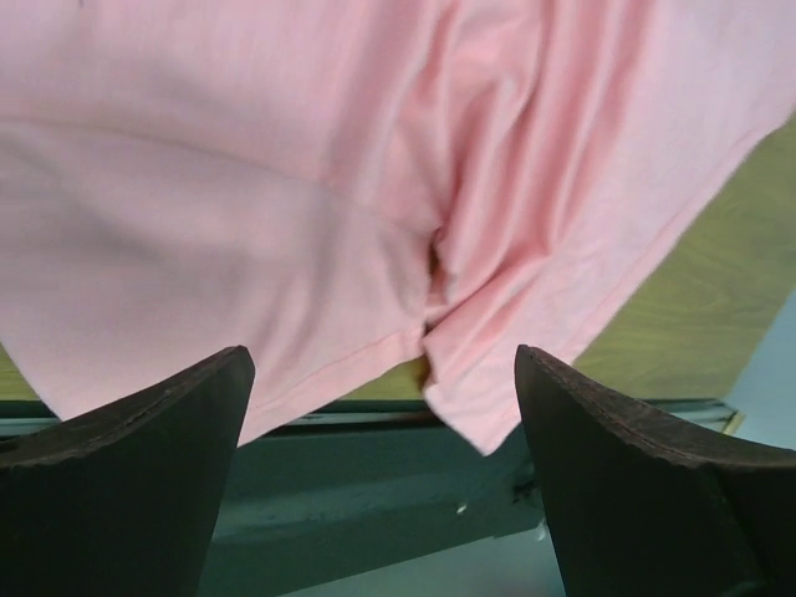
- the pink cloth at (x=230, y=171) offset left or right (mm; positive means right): -58
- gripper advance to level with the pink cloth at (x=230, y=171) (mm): 72
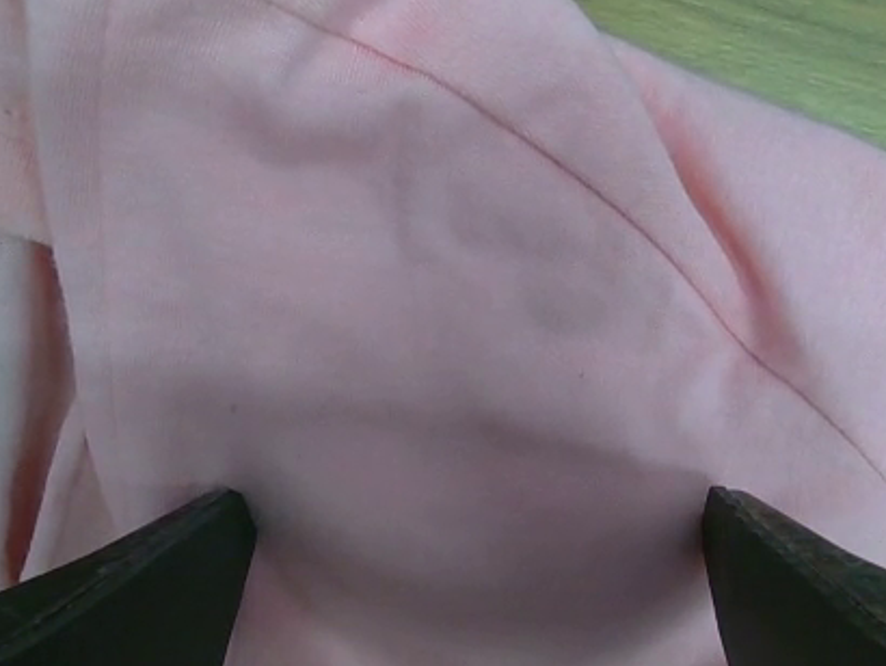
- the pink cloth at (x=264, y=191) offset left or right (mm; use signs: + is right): -33
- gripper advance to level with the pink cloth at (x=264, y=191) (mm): 31
